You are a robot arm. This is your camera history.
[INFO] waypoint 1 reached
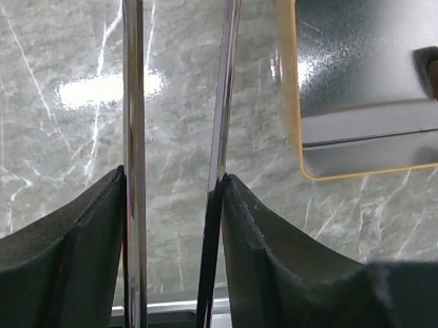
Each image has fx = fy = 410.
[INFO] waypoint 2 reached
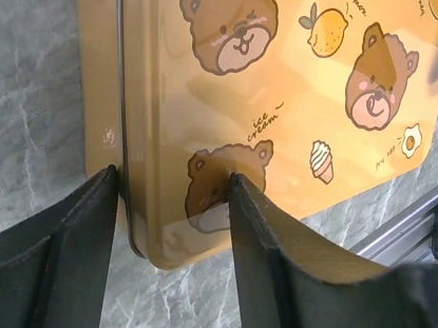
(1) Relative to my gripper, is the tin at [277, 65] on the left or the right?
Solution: Right
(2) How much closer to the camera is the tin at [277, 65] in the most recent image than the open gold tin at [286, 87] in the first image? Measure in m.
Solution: 0.105 m
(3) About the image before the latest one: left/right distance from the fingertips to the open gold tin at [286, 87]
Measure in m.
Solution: 0.064 m to the right
